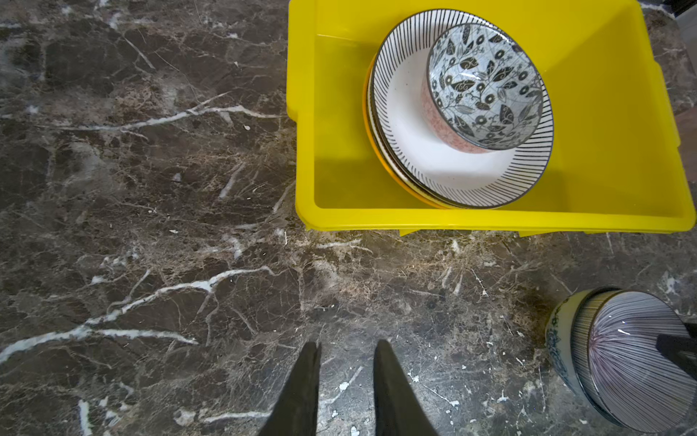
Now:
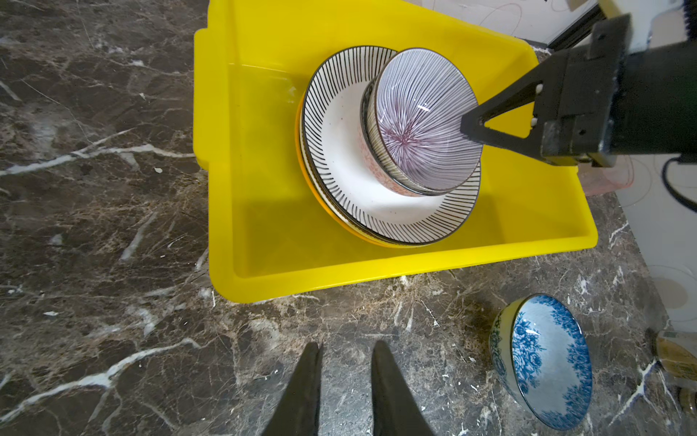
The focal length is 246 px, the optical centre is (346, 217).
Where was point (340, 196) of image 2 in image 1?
[401, 157]
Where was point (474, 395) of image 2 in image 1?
[519, 368]
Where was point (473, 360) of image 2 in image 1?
[521, 335]
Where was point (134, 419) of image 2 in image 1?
[226, 319]
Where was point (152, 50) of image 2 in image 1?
[244, 24]
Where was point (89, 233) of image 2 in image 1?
[198, 174]
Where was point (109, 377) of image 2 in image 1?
[210, 285]
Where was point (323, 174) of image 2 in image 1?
[387, 135]
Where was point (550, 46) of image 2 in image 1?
[666, 2]
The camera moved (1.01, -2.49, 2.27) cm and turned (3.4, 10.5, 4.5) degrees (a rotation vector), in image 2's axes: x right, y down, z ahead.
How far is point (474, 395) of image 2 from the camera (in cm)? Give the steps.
In image 1: (519, 368)
Lens distortion: small, but non-square pixels can throw off triangulation
Depth by eye: about 27.4 cm
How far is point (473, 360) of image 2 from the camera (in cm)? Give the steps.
In image 1: (521, 335)
Lens distortion: small, but non-square pixels can throw off triangulation
Depth by eye: about 28.5 cm
